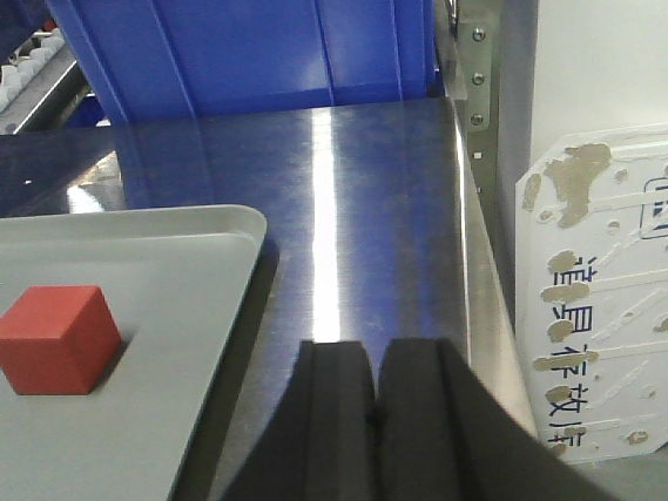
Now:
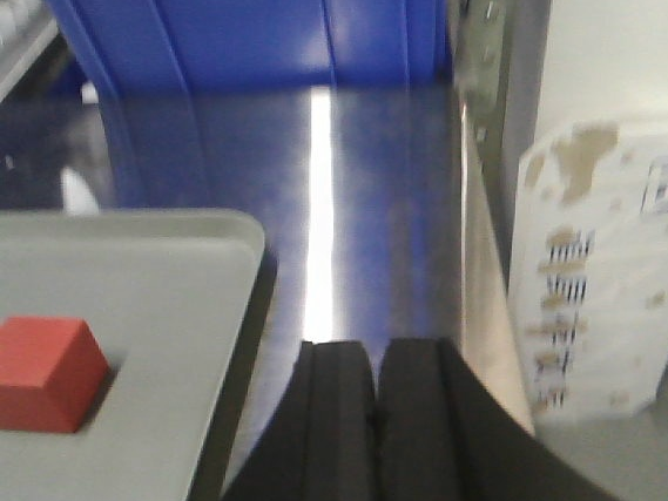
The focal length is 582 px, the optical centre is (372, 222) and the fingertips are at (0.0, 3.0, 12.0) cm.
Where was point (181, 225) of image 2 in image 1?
[186, 220]
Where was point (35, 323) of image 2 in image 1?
[53, 290]
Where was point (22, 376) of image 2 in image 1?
[41, 331]
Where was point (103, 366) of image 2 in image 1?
[116, 336]
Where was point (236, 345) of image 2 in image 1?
[236, 320]
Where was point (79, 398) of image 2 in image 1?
[94, 359]
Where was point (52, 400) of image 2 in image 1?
[69, 355]
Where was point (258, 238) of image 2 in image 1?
[260, 226]
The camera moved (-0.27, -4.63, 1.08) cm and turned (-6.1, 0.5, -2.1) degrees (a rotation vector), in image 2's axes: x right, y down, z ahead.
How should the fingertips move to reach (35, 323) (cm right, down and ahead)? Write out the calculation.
In image 1: (53, 290)
Lens distortion: small
With the camera's turn undone = (53, 290) rotated by (6.1, -0.5, 2.1) degrees = (47, 216)
Parallax in y = 216 - 323 = -107 px
Pixels from centre = 216 - 222 = -6 px
Depth = (focal length × move down - pixels from centre × move ahead) / parallax = (582 × (-4.63) - (-6) × 1.08) / (-107) = (-2694.66 - (-6.48)) / (-107) = -2688.18 / (-107) = 25.1 cm
Right of the camera ≈ -14.4 cm
Down from the camera ≈ 4.3 cm
Offset = (right, down, depth) - fingertips = (-14.4, 4.3, 25.1) - (0.0, 3.0, 12.0) = (-14.4, 1.3, 13.1) cm
Between the fingers? no
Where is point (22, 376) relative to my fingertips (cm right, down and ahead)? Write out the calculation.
In image 1: (41, 331)
Lens distortion: small
With the camera's turn undone = (41, 331) rotated by (6.1, -0.5, 2.1) degrees = (36, 256)
Parallax in y = 256 - 376 = -120 px
Pixels from centre = 256 - 222 = 34 px
Depth = (focal length × move down - pixels from centre × move ahead) / parallax = (582 × (-4.63) - 34 × 1.08) / (-120) = (-2694.66 - 36.72) / (-120) = -2731.38 / (-120) = 22.8 cm
Right of the camera ≈ -13.5 cm
Down from the camera ≈ 6.0 cm
Offset = (right, down, depth) - fingertips = (-13.5, 6.0, 22.8) - (0.0, 3.0, 12.0) = (-13.5, 3.0, 10.8) cm
Between the fingers? no
